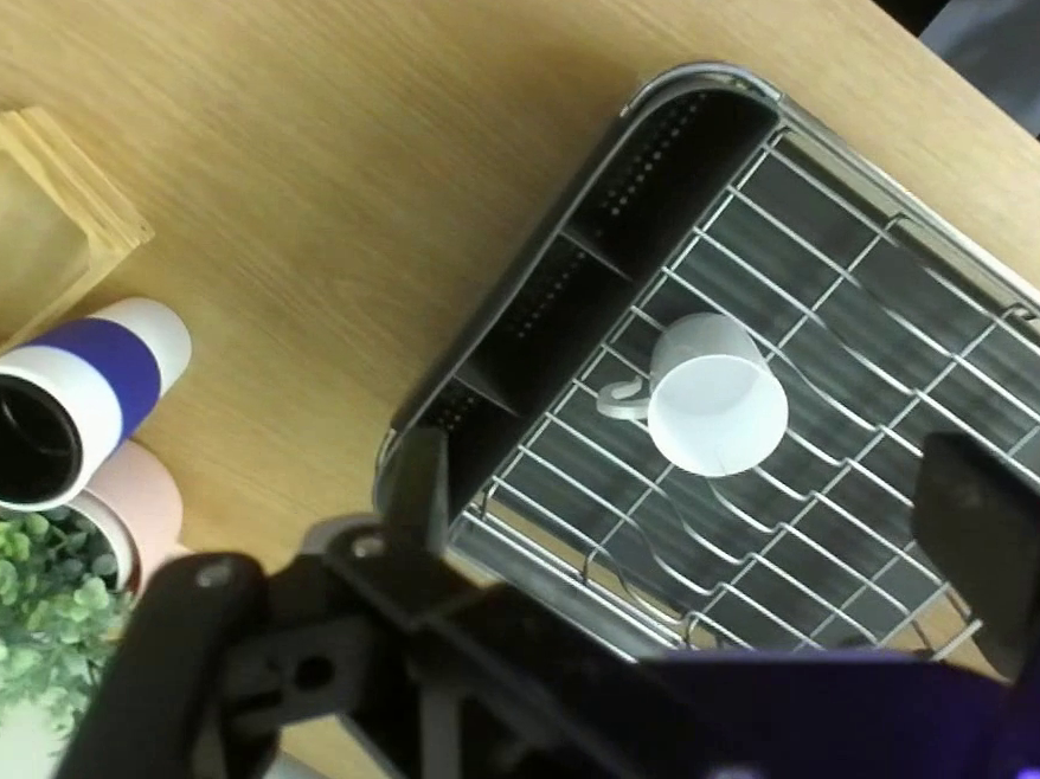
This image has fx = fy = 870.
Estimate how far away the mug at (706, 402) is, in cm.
47.9
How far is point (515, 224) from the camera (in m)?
0.572
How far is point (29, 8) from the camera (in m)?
0.541
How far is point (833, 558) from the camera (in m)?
0.612
